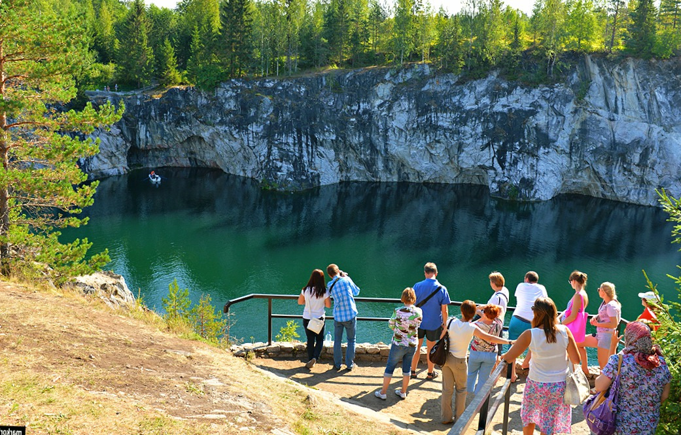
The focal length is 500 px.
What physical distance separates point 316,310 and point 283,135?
4364 centimetres

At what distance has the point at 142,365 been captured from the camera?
6125mm

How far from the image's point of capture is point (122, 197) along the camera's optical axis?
42500 millimetres

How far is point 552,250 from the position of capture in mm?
32156

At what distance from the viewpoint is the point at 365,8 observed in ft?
214

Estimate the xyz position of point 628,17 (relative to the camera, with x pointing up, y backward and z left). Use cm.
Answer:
(1872, -4697, -2701)

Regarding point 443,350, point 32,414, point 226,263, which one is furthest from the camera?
point 226,263

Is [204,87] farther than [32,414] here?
Yes

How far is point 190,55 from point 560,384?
62.8 m

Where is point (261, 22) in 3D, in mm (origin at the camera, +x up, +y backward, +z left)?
(21077, -54125, 8558)

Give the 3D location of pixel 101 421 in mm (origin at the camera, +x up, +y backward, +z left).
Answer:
(-1906, -4676, 2230)

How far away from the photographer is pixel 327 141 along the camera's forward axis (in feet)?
168

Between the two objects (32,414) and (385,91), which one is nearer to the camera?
(32,414)

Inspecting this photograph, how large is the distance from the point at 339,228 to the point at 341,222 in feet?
6.05

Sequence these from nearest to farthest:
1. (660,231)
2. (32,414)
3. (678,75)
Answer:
(32,414) → (660,231) → (678,75)

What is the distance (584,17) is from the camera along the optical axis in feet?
151

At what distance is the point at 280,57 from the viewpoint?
184ft

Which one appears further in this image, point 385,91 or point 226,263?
point 385,91

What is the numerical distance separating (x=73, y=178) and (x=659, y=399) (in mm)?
11811

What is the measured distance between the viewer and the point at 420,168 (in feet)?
173

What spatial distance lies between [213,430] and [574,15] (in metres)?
51.8

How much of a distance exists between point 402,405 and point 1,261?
8.95 metres

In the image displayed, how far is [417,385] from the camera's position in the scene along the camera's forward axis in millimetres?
7324
